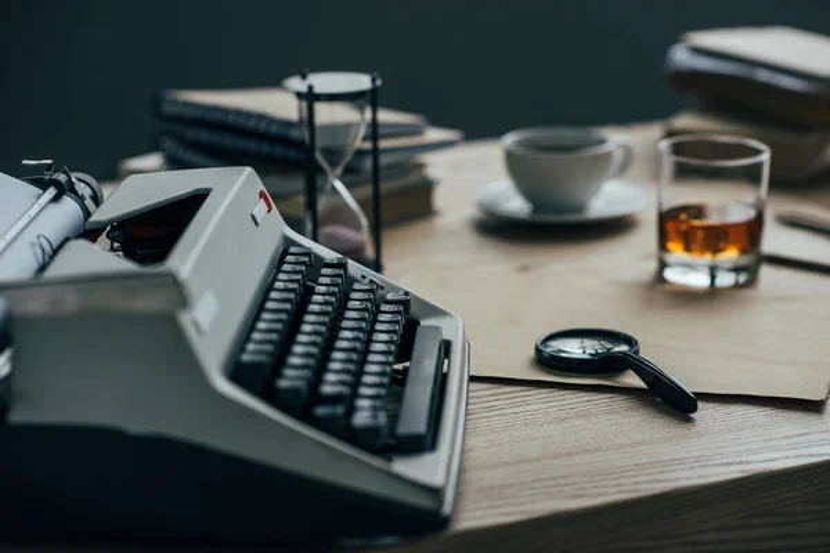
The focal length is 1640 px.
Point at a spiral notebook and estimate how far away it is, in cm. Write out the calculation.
Pixel: (269, 114)
Opposite edges: (155, 102), (426, 125)
Span in pixels = sqrt((426 - 155)^2 + (125 - 102)^2) = 272 px
Physical span ≈ 21.7 cm
Depth = focal length * physical span / span in pixels = 1640 * 21.7 / 272 = 130.8 cm
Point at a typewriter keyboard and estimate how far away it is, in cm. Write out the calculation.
Pixel: (343, 354)
Opposite edges: (266, 296), (435, 423)
Span in pixels = sqrt((435 - 266)^2 + (423 - 296)^2) = 211 px
Physical span ≈ 11.5 cm
Depth = focal length * physical span / span in pixels = 1640 * 11.5 / 211 = 89.4 cm
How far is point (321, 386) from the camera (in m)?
0.85
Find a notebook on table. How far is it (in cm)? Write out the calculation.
Pixel: (289, 152)
Opposite edges: (159, 144), (458, 141)
Span in pixels = sqrt((458 - 159)^2 + (144 - 141)^2) = 299 px
Physical span ≈ 23.8 cm
Depth = focal length * physical span / span in pixels = 1640 * 23.8 / 299 = 130.5 cm
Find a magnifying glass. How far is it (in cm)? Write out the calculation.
Pixel: (610, 361)
Opposite edges: (540, 338), (696, 398)
Span in pixels = sqrt((696 - 540)^2 + (398 - 338)^2) = 167 px
Physical span ≈ 10.2 cm
Depth = focal length * physical span / span in pixels = 1640 * 10.2 / 167 = 100.2 cm
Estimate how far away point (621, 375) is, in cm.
99.4
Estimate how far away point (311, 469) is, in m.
0.82
